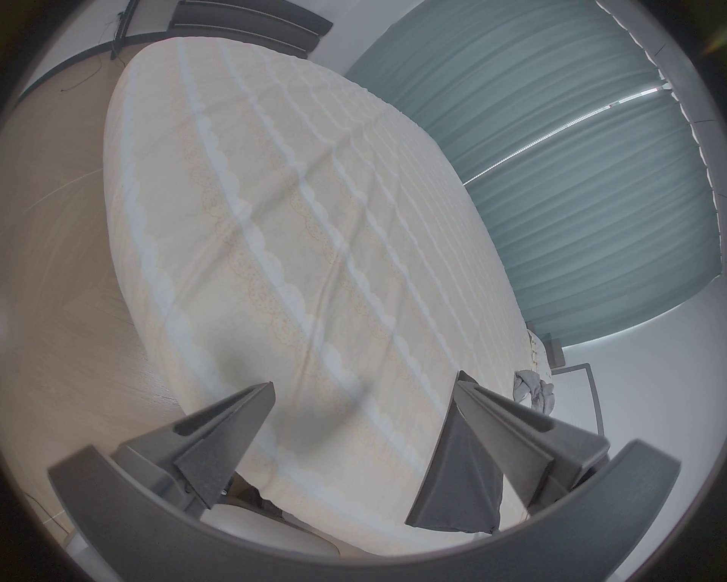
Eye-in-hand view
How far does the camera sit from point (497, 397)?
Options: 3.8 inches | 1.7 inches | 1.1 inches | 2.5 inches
2.5 inches

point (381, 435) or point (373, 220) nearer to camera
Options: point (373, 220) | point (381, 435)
point (381, 435)

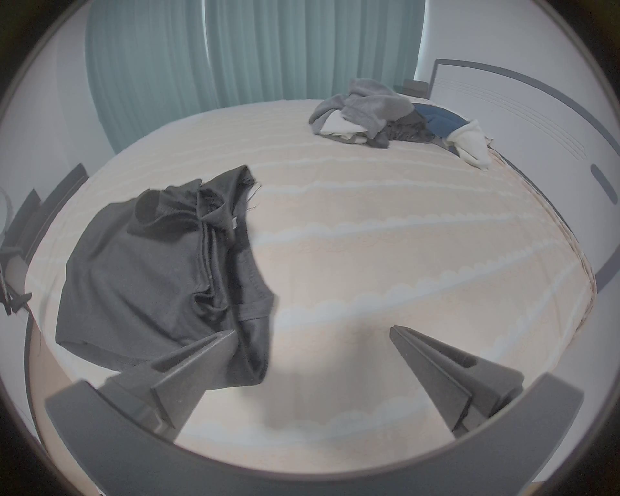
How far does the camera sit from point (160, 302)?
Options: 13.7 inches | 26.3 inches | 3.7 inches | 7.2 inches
3.7 inches

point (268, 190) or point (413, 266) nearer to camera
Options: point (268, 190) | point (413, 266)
point (413, 266)

